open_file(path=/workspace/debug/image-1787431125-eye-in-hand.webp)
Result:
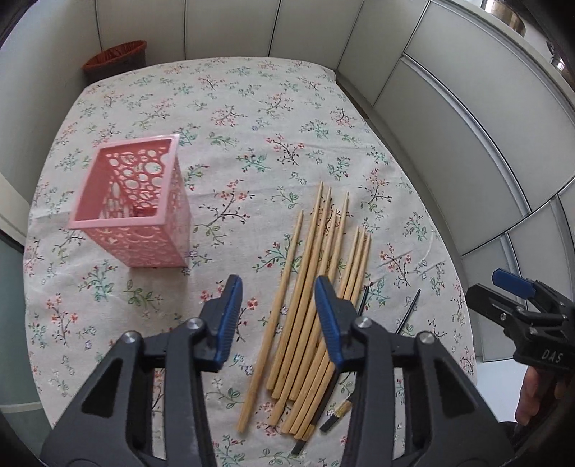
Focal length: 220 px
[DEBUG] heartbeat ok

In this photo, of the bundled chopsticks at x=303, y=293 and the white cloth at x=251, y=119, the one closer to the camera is the bundled chopsticks.
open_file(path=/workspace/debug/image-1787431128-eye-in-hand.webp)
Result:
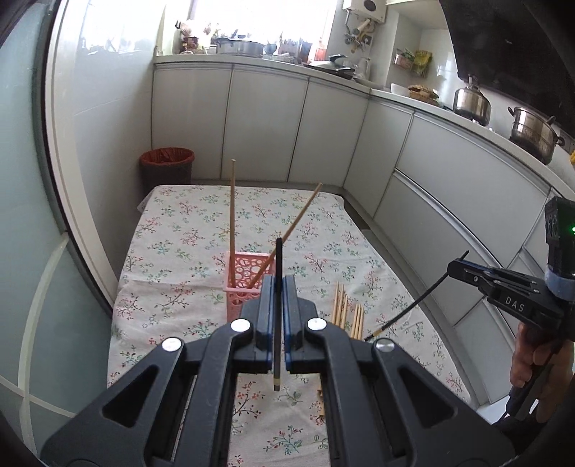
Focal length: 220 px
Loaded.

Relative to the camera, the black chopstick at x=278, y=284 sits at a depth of 116mm.
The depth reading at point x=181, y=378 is 56mm.
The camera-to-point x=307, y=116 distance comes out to 1092mm.
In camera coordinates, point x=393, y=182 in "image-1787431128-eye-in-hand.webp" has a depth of 984mm.
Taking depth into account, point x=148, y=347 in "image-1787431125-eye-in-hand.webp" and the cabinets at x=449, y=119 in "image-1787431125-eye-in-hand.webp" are 845mm apart.
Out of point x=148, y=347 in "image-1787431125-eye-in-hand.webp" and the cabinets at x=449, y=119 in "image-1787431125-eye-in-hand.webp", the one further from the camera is the cabinets at x=449, y=119 in "image-1787431125-eye-in-hand.webp".
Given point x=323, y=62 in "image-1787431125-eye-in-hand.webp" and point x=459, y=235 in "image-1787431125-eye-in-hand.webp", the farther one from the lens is point x=323, y=62 in "image-1787431125-eye-in-hand.webp".
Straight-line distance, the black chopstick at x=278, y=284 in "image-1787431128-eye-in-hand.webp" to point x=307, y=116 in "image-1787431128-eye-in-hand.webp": 1173mm.
